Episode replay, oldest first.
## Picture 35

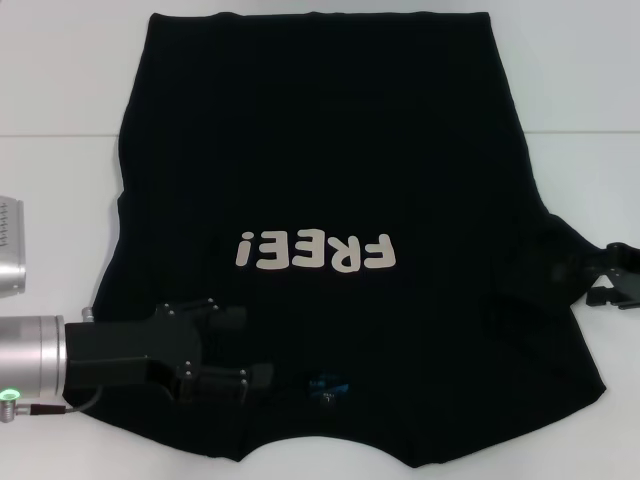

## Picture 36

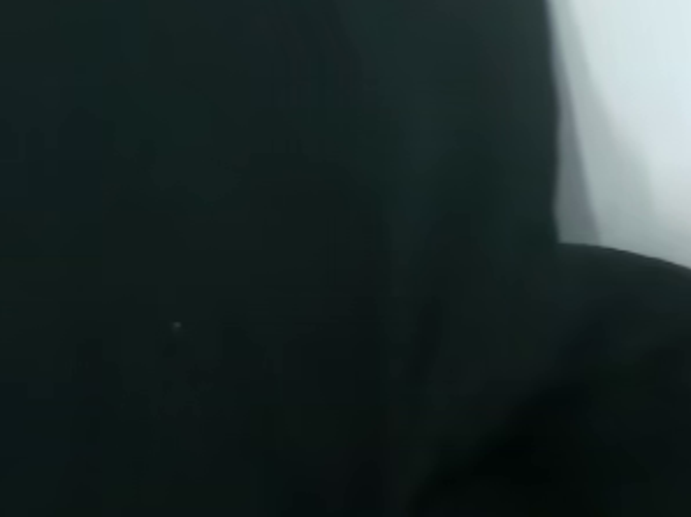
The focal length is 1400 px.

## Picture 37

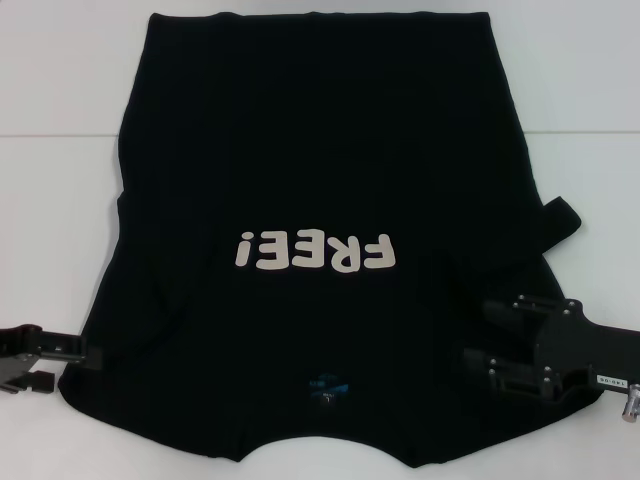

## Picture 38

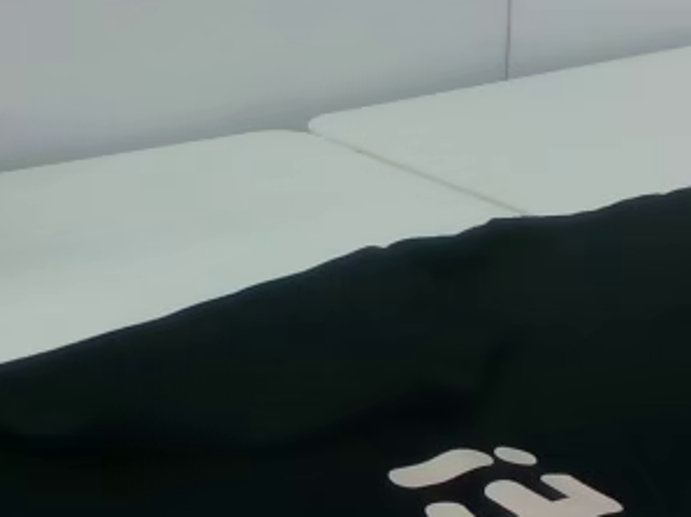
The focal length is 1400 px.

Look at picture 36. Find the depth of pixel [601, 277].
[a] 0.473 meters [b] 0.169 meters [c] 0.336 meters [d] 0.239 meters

d

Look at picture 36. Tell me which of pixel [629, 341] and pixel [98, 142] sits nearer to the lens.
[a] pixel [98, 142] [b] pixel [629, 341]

b

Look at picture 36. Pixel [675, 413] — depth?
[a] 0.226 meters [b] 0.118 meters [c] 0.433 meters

a

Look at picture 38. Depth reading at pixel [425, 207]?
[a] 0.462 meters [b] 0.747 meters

b

